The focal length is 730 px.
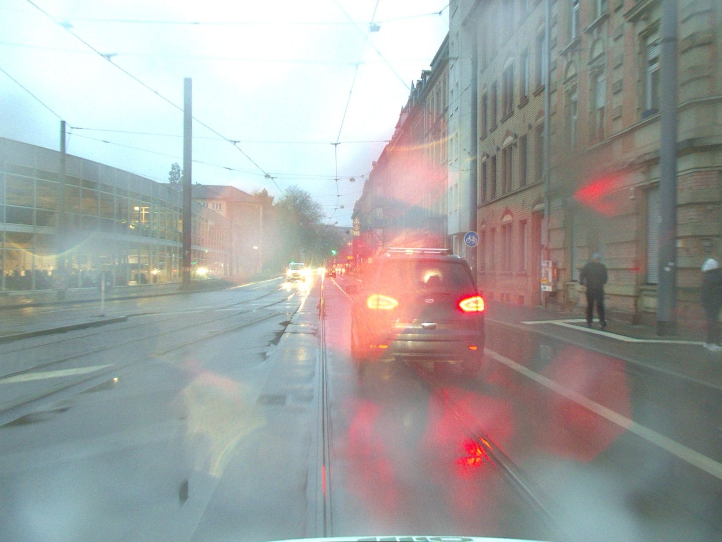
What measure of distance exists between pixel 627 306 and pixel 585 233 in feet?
13.5

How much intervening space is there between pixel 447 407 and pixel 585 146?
50.8 ft

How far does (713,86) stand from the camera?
15.4 m

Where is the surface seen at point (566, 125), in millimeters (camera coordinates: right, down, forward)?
(6965, -4713, 24573)

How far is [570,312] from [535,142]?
25.7ft

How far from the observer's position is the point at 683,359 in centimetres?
1200

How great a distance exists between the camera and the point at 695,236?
619 inches

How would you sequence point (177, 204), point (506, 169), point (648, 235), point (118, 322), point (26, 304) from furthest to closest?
point (177, 204)
point (506, 169)
point (26, 304)
point (118, 322)
point (648, 235)

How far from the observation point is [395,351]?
31.3 feet

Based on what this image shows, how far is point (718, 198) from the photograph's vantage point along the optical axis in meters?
15.3

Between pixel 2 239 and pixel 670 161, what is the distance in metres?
32.1

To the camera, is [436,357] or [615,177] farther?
[615,177]

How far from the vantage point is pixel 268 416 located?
301 inches

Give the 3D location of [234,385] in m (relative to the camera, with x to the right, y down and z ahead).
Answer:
(-1.61, 1.40, 9.39)

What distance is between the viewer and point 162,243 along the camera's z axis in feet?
177

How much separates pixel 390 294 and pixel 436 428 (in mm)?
1757

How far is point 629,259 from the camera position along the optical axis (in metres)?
18.9

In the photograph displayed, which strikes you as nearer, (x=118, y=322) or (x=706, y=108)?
(x=706, y=108)

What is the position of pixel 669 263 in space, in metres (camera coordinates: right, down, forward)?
(6.51, -0.15, 15.24)

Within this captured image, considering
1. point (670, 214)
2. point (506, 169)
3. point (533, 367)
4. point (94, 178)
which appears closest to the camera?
point (533, 367)

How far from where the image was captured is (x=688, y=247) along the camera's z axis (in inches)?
637

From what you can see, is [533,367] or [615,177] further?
[615,177]

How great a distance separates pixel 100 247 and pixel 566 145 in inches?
1142
